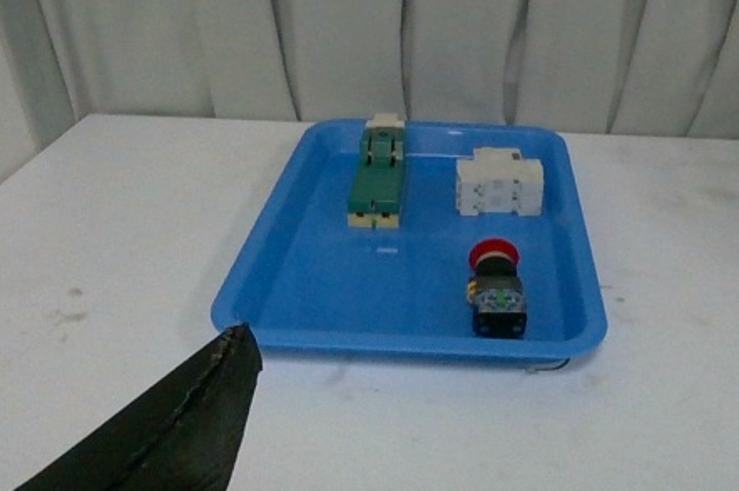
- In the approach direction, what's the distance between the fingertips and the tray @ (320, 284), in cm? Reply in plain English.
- To be level with the tray @ (320, 284), the gripper must still advance 33.2 centimeters.
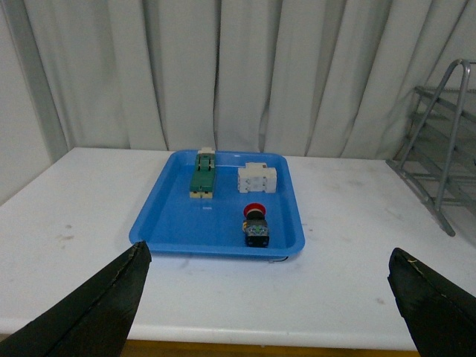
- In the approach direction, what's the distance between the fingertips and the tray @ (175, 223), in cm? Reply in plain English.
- To be level with the tray @ (175, 223), the gripper must still advance 33.2 centimeters.
